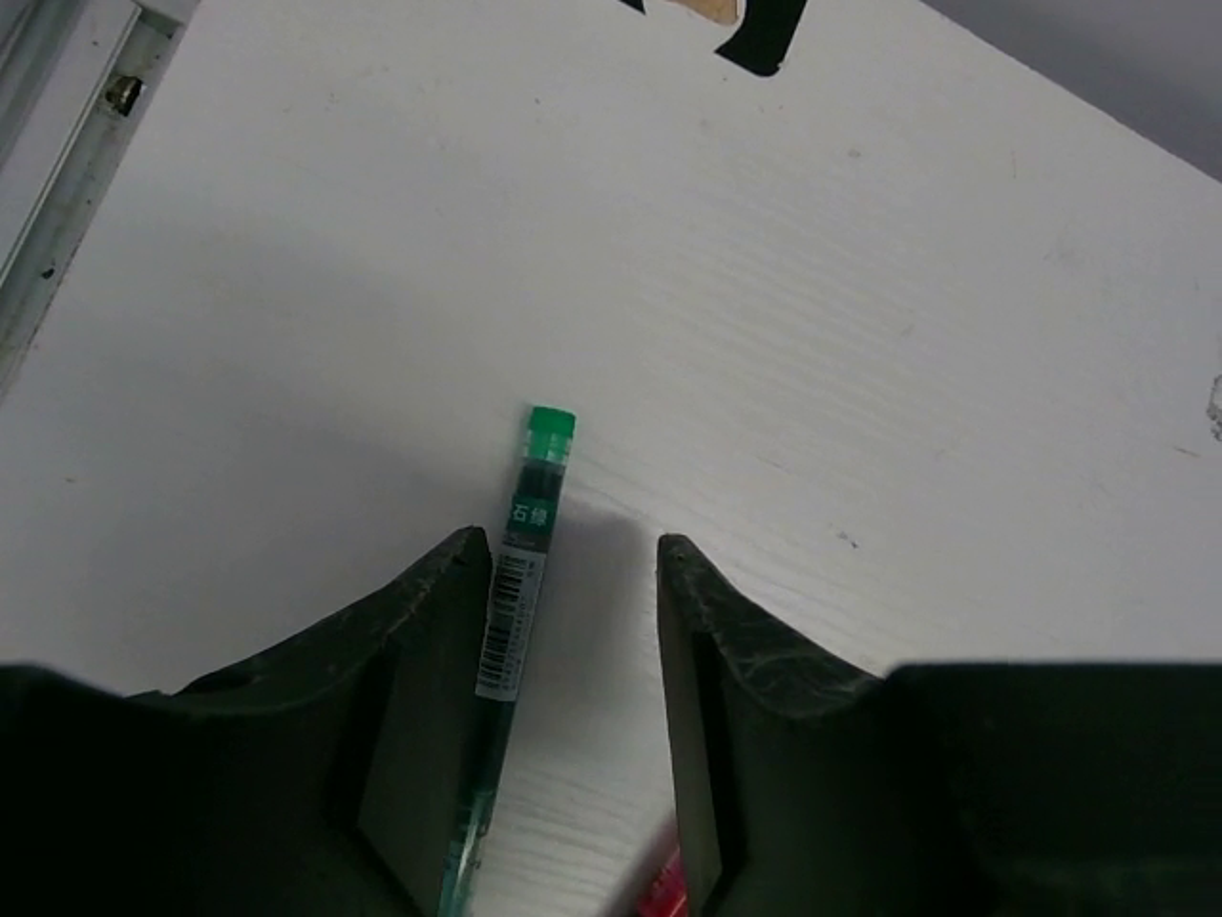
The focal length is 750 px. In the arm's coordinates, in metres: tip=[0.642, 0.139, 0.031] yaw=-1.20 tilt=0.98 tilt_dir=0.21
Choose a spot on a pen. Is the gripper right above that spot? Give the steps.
Pen: pixel (548, 430)
Where the gripper would land: (563, 549)
Error right in the picture: about -0.004 m
Error up in the picture: about 0.024 m
Picture right, in the arm's axes = (cos(yaw), sin(yaw)) = (cos(-1.20), sin(-1.20)) = (0.362, -0.932)
Picture up, in the arm's axes = (-sin(yaw), cos(yaw)) = (0.932, 0.362)
Move = error right * picture right + error up * picture up = -0.004 * (0.362, -0.932) + 0.024 * (0.932, 0.362) = (0.021, 0.012) m
Goal = tip + move = (0.642, 0.139) + (0.021, 0.012) = (0.663, 0.151) m
Length of the move = sqrt(0.021^2 + 0.012^2) = 0.024 m
Lined up (within 0.02 m)? 0.024 >= 0.02, so no
